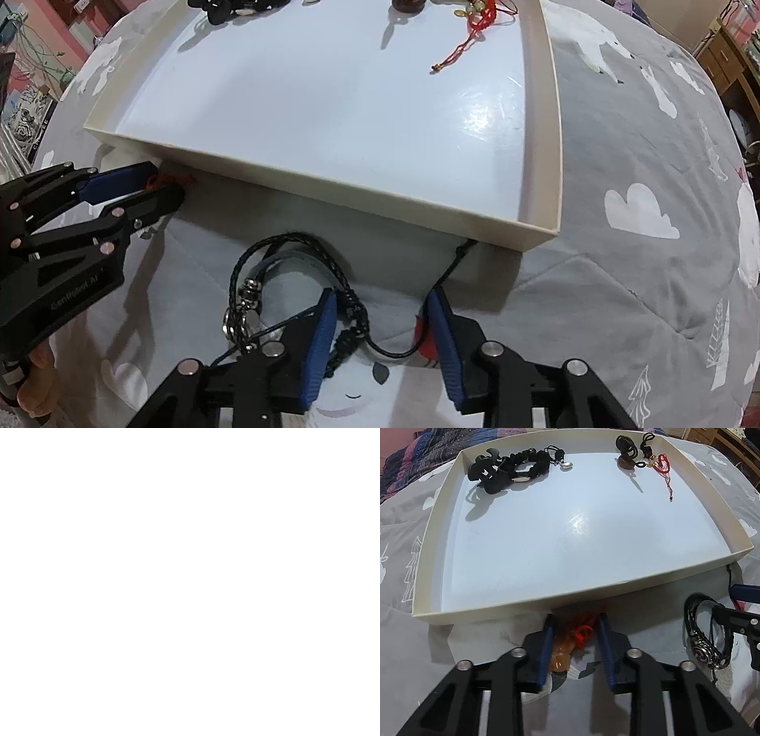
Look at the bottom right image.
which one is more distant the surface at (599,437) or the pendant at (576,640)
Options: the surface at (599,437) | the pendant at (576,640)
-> the surface at (599,437)
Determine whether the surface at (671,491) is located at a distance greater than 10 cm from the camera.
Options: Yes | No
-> Yes
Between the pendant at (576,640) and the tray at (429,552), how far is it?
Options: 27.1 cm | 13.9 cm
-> 13.9 cm
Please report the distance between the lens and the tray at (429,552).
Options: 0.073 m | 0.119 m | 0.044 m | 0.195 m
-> 0.119 m
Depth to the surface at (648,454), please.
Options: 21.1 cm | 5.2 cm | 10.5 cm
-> 21.1 cm
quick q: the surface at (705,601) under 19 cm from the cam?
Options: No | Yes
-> Yes
